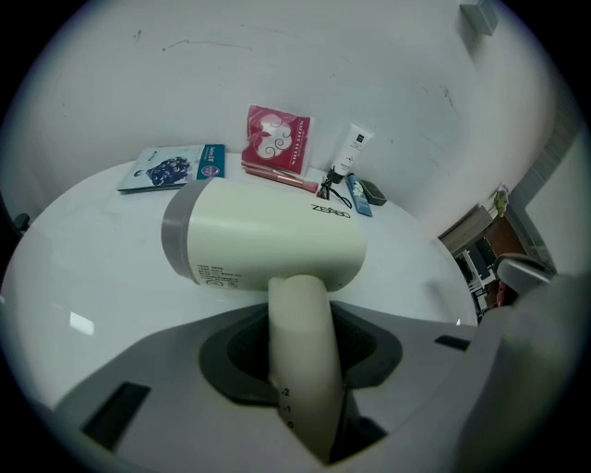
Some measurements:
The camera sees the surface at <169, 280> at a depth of 0.086 meters.
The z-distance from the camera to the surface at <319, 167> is 0.271 meters.
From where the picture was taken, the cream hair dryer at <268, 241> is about 0.068 meters away.
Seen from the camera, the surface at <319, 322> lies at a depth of 0.068 meters.
